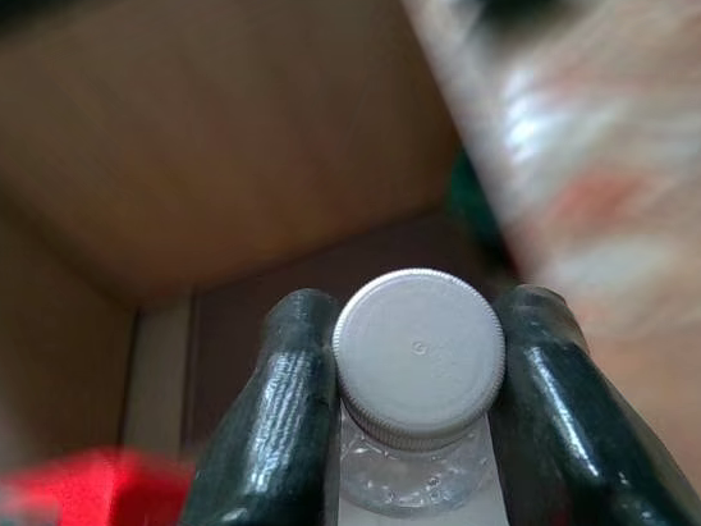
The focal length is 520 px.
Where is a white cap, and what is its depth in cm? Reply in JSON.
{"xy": [418, 350], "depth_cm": 8.2}
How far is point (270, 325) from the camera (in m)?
0.087
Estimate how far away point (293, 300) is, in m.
0.093
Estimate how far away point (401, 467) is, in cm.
10.0
